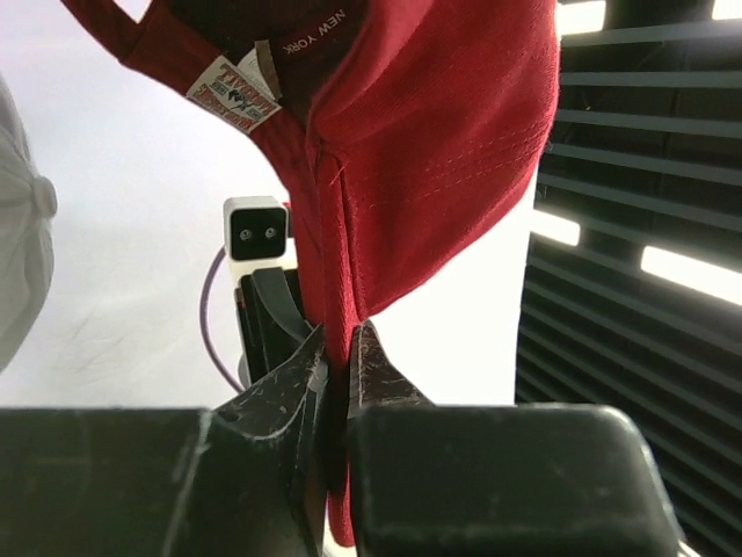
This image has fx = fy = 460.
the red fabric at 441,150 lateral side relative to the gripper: right
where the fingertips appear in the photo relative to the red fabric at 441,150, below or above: below
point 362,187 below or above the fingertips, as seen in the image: above
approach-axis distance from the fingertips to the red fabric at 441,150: 3.8 centimetres
